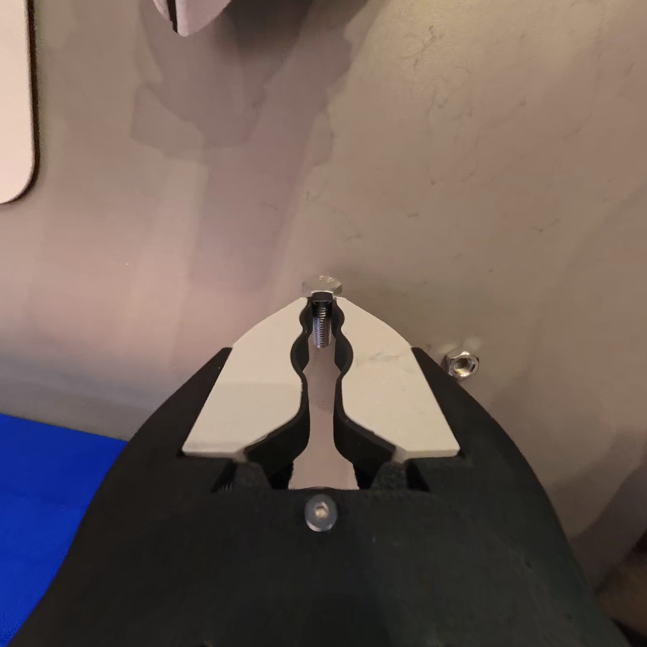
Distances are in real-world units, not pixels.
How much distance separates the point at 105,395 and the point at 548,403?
11.18 inches

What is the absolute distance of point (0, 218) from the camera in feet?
0.48

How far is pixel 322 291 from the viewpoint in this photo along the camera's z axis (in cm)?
12.1

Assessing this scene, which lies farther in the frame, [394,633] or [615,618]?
[615,618]

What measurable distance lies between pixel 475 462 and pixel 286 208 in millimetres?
134

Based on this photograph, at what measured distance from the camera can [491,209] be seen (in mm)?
141

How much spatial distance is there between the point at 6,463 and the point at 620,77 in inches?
14.24

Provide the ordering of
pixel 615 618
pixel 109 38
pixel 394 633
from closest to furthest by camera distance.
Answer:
1. pixel 394 633
2. pixel 109 38
3. pixel 615 618

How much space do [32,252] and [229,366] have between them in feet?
0.51

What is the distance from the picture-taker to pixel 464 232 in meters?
0.14

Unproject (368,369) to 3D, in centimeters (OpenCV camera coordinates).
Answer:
(1.4, 1.4, 8.5)

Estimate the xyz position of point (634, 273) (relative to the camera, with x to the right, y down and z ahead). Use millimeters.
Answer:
(171, -27, 149)

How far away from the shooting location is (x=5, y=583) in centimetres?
10.1

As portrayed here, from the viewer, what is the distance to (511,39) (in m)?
0.12

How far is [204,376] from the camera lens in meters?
0.08

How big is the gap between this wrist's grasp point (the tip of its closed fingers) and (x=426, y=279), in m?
0.06

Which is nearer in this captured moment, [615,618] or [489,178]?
[489,178]

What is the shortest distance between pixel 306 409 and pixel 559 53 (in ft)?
0.62

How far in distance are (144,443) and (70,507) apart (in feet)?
0.40

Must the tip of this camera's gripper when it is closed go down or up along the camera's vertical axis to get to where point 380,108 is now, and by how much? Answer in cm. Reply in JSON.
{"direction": "up", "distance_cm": 9.3}

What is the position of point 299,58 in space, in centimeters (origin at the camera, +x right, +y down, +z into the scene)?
(-1.1, -12.2, 12.5)

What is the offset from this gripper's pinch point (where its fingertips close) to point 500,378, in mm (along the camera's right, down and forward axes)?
(110, 44, 26)

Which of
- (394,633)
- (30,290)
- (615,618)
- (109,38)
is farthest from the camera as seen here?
(615,618)

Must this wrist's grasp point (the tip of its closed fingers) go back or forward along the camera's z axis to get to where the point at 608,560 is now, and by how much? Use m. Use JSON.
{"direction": "forward", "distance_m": 0.067}

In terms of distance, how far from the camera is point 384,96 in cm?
12.8

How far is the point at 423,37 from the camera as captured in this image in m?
0.12

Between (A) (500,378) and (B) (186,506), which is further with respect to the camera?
(A) (500,378)
